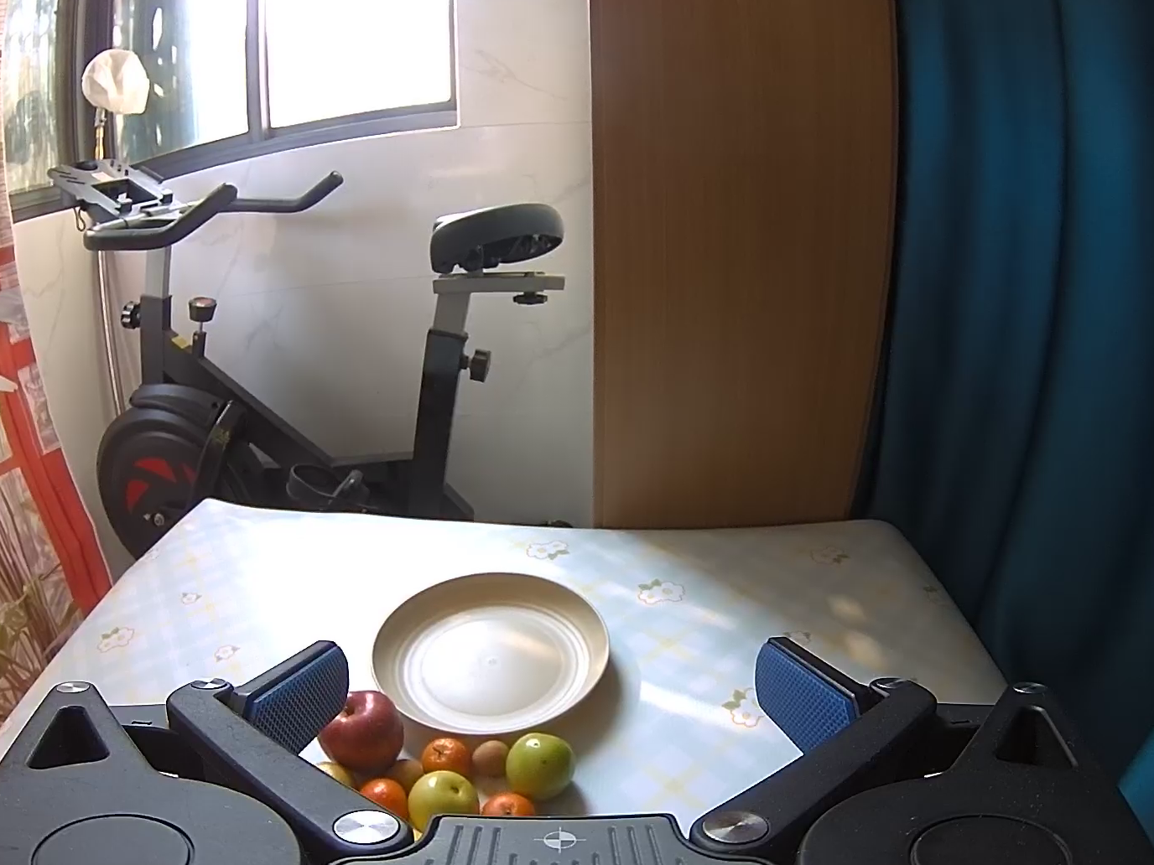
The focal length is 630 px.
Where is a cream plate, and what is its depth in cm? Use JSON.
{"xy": [480, 654], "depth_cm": 51.9}
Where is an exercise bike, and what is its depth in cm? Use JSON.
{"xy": [192, 438], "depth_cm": 105.8}
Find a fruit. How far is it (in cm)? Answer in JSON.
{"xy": [364, 738], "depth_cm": 38.5}
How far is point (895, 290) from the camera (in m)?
0.572
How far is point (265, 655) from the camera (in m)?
0.521
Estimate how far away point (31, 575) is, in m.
0.732
